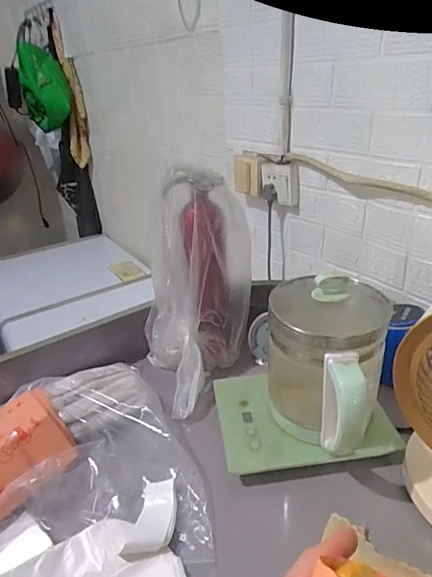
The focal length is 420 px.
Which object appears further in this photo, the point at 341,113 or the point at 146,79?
the point at 146,79

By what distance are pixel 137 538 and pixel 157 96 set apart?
1033 mm

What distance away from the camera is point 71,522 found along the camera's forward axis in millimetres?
502

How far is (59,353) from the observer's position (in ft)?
2.31

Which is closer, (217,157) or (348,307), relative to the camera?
(348,307)

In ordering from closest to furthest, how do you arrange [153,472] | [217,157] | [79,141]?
[153,472], [217,157], [79,141]

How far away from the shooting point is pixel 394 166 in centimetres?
67.9

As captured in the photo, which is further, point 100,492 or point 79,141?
point 79,141

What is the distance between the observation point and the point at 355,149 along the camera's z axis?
2.385 ft

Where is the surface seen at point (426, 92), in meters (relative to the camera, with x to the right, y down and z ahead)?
(0.304, -0.282, 0.603)

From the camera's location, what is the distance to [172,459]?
0.56 meters

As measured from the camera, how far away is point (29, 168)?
5.921 ft

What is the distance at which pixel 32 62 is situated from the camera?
1.24 metres

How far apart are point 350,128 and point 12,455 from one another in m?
0.71

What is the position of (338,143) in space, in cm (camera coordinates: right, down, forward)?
(22.0, -26.0, 75.0)

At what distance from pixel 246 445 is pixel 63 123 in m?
1.35

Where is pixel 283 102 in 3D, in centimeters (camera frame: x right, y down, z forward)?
(12.9, -35.6, 79.9)

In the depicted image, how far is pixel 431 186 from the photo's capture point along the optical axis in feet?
2.12

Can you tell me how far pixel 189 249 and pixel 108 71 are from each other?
878mm

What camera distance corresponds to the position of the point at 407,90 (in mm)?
623

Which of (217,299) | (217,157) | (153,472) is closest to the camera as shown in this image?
(153,472)

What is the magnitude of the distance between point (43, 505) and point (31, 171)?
1658 mm

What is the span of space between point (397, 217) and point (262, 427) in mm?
416
